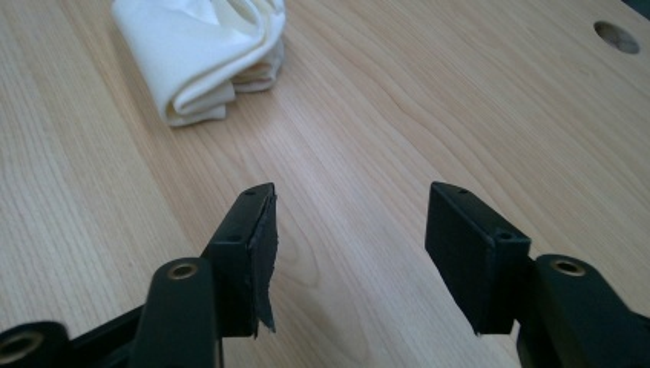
In camera coordinates, the surface at x=607, y=305 has a depth of 5.5 centimetres.
The distance from the camera to the surface at x=299, y=212 is 15.9 centimetres.
The range from the camera to the surface at x=140, y=189 is 14.7 centimetres.
The surface at x=647, y=105 lies at roughly 27.9 centimetres from the camera.
A string stretched from the surface at x=299, y=212 to the surface at x=140, y=189 would measure 7.2 centimetres.
Relative to the camera, the surface at x=334, y=209 sits at a depth of 16.5 centimetres.
Relative to the camera, the surface at x=558, y=57 is deeper than the surface at x=413, y=161 by 9.6 centimetres.
